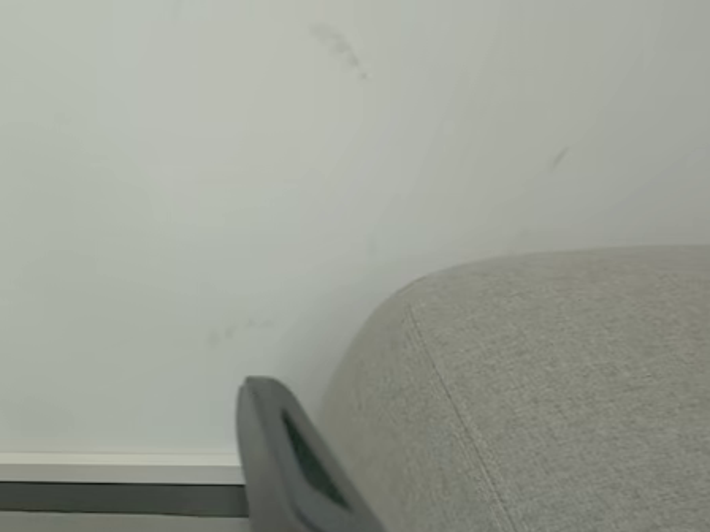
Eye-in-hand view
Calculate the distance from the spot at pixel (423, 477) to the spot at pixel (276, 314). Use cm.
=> 30.3 cm
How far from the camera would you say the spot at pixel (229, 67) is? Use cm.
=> 55.6 cm
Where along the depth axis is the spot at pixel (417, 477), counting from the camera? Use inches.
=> 14.8 in
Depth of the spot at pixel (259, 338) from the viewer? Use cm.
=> 66.0 cm
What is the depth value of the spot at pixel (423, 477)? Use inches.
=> 14.6 in
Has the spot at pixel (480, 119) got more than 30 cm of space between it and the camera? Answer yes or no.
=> yes
